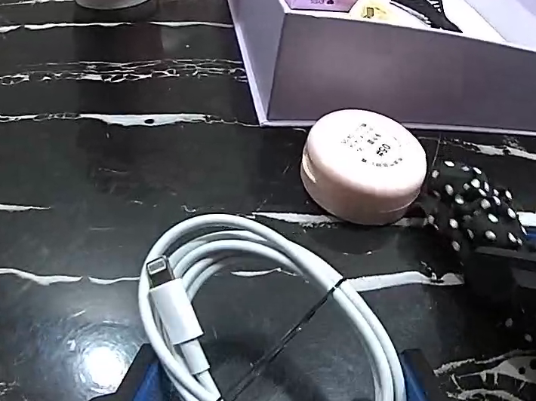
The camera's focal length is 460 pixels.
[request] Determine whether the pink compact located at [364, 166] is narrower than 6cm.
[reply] yes
